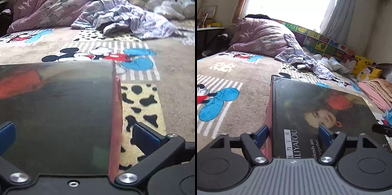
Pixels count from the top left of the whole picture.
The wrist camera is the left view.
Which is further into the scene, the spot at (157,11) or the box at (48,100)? The spot at (157,11)
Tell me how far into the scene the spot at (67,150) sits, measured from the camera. 125 mm
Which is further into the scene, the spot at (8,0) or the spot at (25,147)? The spot at (8,0)
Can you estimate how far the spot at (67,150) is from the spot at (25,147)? 33 mm
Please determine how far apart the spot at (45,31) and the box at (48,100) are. 879 mm
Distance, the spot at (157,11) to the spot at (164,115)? 921 mm
